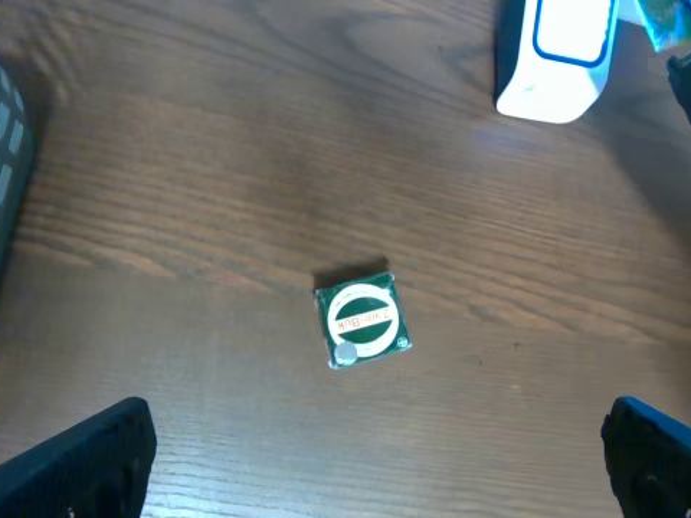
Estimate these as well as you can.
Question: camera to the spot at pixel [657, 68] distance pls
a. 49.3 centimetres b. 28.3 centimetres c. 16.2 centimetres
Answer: a.

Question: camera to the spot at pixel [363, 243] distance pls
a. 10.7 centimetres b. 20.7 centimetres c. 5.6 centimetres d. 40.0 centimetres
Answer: d.

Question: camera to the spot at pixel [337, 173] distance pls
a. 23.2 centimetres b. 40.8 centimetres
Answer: b.

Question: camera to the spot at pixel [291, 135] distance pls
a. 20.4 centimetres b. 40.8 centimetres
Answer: b.

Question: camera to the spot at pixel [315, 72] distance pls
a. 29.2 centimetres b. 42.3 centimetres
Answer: b.

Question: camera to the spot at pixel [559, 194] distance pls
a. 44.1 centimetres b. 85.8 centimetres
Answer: a.

